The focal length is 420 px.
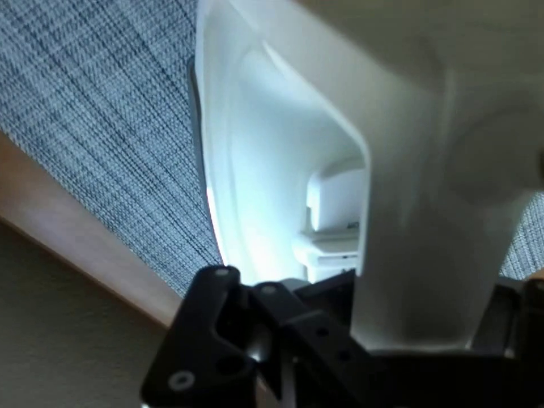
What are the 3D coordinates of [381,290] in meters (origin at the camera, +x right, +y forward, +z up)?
(0.027, 0.099, -0.021)

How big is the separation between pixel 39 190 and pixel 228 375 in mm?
238

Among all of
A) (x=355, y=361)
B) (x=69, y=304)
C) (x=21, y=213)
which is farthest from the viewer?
(x=69, y=304)

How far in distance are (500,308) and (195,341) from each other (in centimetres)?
8.2

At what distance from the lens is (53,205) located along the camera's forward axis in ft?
0.933

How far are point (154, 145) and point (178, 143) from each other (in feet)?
0.049

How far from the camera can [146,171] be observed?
28.0cm

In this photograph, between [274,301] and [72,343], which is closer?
[274,301]

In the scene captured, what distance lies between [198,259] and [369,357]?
249 mm

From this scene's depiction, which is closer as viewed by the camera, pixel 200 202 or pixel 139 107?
pixel 139 107

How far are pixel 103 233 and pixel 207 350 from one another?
23.0cm

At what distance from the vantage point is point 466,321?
10.0 centimetres

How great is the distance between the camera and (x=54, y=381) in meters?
0.344

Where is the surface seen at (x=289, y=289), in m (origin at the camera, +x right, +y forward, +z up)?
(0.005, 0.119, -0.025)

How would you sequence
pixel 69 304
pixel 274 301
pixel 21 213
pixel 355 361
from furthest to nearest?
pixel 69 304, pixel 21 213, pixel 274 301, pixel 355 361

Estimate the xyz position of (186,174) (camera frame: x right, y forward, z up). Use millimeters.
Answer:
(-57, 285, 20)

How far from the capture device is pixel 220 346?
96 millimetres

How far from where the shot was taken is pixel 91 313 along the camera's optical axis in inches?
13.28

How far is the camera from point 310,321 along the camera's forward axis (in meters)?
0.099

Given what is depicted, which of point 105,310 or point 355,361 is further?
point 105,310

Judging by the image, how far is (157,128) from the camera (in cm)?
26.6

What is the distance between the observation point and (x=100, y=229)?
29.9 centimetres

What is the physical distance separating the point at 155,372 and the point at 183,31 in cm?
20.1
